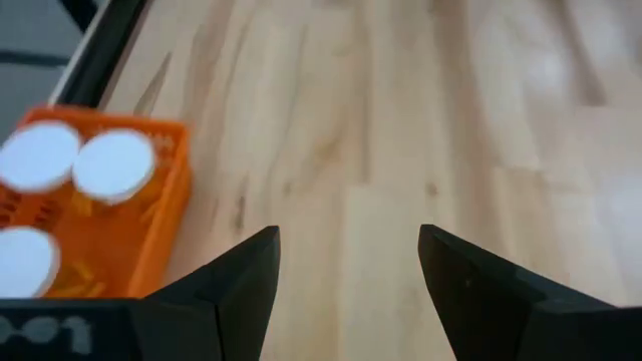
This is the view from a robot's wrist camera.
**For the gripper to line up with the white cap at [38, 150], what vertical move in the tool frame is needed?**
Up: 0.4in.

**Which way should the end effector shift to line up with the white cap at [38, 150], left or right?**
Left.

**Measure how far the basket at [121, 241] is from the gripper's fingertips.**
8.0in.

